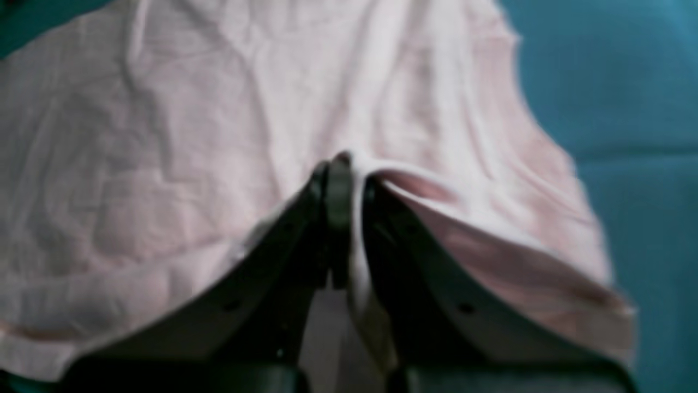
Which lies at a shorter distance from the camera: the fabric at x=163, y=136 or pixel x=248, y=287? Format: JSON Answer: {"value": "pixel x=248, y=287"}
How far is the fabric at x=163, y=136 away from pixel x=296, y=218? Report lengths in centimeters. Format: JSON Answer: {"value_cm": 25.0}
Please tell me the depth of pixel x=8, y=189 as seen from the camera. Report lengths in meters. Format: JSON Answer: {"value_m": 0.285}
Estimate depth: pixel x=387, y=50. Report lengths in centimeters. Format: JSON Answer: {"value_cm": 25.3}
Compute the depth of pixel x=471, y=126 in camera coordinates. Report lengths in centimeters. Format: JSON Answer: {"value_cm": 21.6}
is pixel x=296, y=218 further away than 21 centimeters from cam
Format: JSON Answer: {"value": false}
